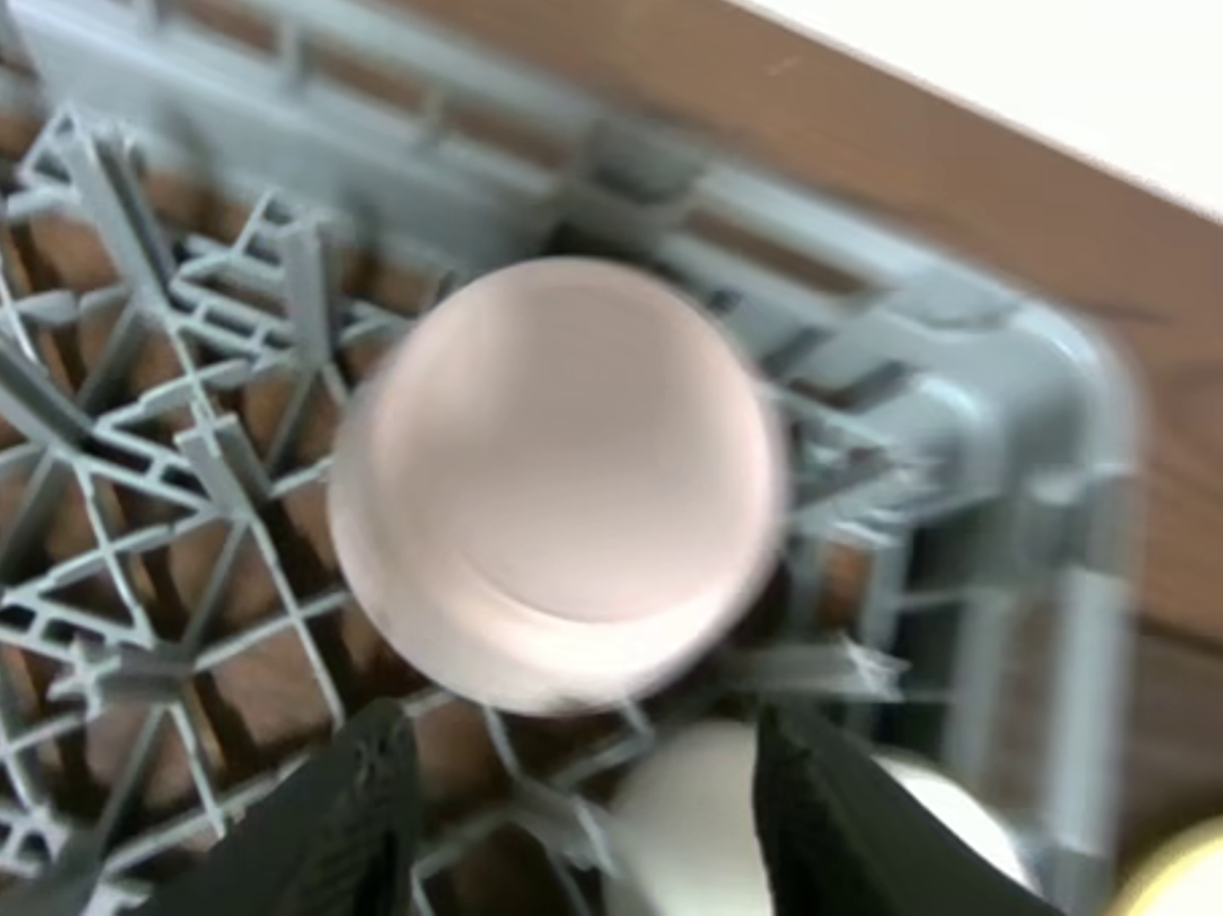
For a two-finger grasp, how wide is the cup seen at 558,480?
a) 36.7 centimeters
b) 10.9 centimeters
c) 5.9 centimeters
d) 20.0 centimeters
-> b
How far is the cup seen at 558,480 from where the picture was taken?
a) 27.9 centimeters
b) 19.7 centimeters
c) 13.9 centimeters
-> b
